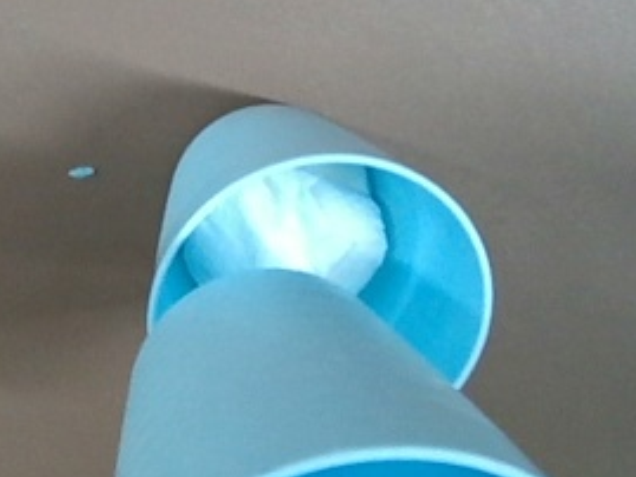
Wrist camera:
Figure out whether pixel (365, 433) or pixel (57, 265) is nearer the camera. Pixel (365, 433).
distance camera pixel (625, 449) 338 millimetres.
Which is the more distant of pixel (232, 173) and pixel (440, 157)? Pixel (440, 157).
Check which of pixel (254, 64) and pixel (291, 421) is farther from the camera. Pixel (254, 64).
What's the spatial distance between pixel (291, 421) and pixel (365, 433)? 11 millimetres.
